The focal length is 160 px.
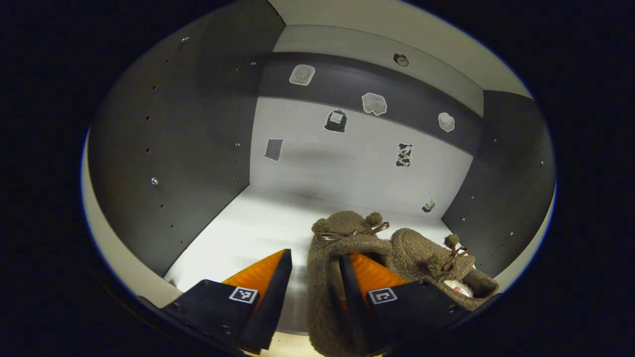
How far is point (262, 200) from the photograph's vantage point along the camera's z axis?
28.8 centimetres

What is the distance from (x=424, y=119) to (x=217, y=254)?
1.328 ft

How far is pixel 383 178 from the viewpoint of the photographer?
0.29 meters

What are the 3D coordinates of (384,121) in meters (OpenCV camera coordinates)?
(0.118, -0.116, 0.238)

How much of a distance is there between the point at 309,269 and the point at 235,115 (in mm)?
247

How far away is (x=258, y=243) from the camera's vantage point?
18.7 centimetres

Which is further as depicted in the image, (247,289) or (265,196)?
(265,196)

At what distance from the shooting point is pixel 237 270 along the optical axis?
0.445 feet

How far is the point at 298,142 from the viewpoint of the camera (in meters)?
0.27

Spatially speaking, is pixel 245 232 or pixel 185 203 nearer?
pixel 185 203

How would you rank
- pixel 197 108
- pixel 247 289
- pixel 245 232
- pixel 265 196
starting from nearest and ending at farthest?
1. pixel 247 289
2. pixel 197 108
3. pixel 245 232
4. pixel 265 196

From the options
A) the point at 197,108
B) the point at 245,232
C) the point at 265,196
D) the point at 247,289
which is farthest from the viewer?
the point at 265,196

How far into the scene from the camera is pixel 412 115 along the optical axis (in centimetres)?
22.4

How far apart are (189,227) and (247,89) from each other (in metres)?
0.24

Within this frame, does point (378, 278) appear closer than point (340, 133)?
Yes

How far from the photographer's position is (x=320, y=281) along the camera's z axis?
0.10m

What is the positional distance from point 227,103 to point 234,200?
0.19m

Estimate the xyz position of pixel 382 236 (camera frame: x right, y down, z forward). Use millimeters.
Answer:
(117, 113, 251)

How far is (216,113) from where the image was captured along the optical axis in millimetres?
153

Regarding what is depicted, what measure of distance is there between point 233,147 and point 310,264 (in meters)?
0.22

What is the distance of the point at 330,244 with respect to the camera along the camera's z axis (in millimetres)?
129

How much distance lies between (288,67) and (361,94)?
0.14m

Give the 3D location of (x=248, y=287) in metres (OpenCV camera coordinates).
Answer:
(-0.041, 0.074, 0.069)
